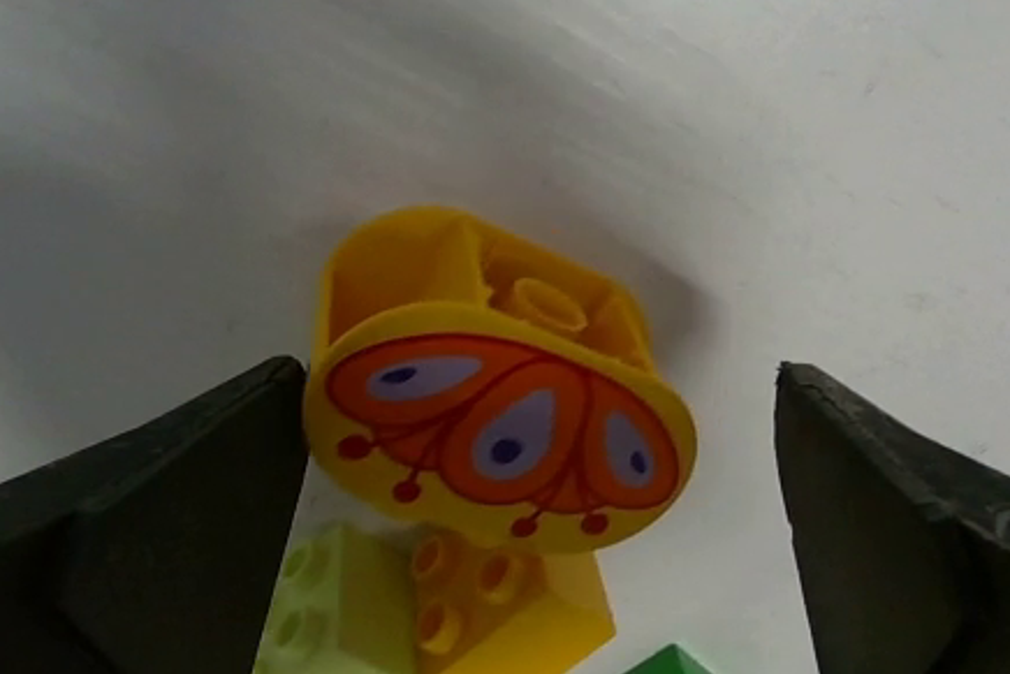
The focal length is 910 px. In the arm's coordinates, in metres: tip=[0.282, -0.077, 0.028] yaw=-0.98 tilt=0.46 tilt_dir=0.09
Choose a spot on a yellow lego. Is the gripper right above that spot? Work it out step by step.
Yellow lego: pixel (334, 665)
Where the gripper would land: (538, 382)
Offset right in the image ≈ -0.038 m
Offset up in the image ≈ -0.048 m
Image right, in the arm's axes = (cos(yaw), sin(yaw)) = (cos(-0.98), sin(-0.98)) = (0.557, -0.830)
Image up, in the arm's axes = (-sin(yaw), cos(yaw)) = (0.830, 0.557)
Move = offset right · image right + offset up · image up = -0.038 · (0.557, -0.830) + (-0.048) · (0.830, 0.557) = (-0.061, 0.005) m
New position = tip + move = (0.282, -0.077) + (-0.061, 0.005) = (0.221, -0.072) m
Length of the move = √((-0.061)² + 0.005²) = 0.061 m
Lined up (within 0.02 m)? 0.061 ≥ 0.02, so no
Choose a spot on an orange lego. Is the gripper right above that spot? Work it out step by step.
Orange lego: pixel (487, 399)
Where the gripper would land: (538, 382)
Offset right in the image ≈ -0.009 m
Offset up in the image ≈ 0.008 m
Image right, in the arm's axes = (cos(yaw), sin(yaw)) = (cos(-0.98), sin(-0.98)) = (0.557, -0.830)
Image up, in the arm's axes = (-sin(yaw), cos(yaw)) = (0.830, 0.557)
Move = offset right · image right + offset up · image up = -0.009 · (0.557, -0.830) + 0.008 · (0.830, 0.557) = (0.002, 0.012) m
New position = tip + move = (0.282, -0.077) + (0.002, 0.012) = (0.284, -0.065) m
Length of the move = √(0.002² + 0.012²) = 0.012 m
Lined up (within 0.02 m)? 0.012 < 0.02, so yes
